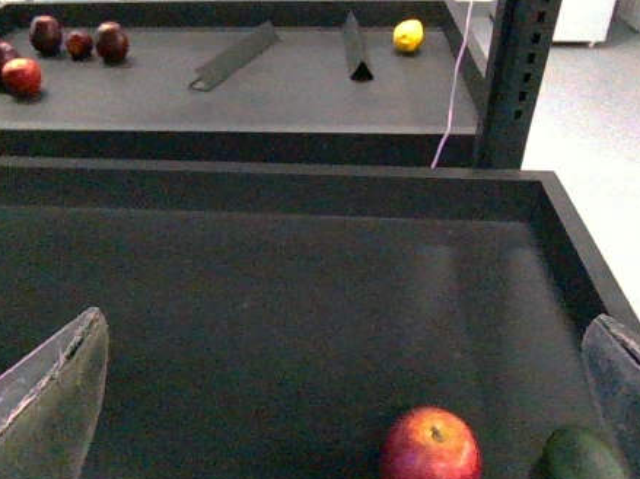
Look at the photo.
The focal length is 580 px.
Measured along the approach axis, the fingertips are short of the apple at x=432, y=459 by 21.2 cm.
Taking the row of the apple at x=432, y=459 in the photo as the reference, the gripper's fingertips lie above it.
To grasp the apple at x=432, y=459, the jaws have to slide right.
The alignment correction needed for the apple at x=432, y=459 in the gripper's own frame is 9.6 cm to the right and 32.6 cm down.
